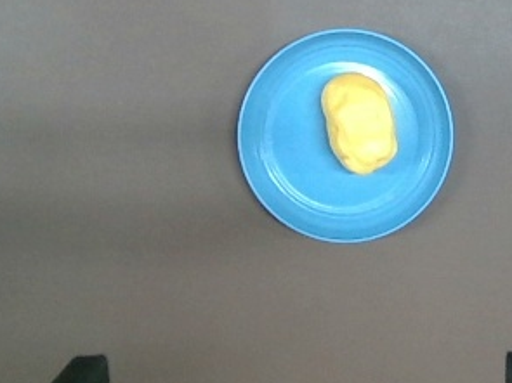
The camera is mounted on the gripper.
**Compared with the plate at (297,177), is the lumpy yellow potato at (358,113) the object that calls for a narrower grip from the robot hand?
1) no
2) yes**
2

**Which would less easily pass through a narrow gap, the plate at (297,177) or the lumpy yellow potato at (358,113)?
1) the plate
2) the lumpy yellow potato**
1

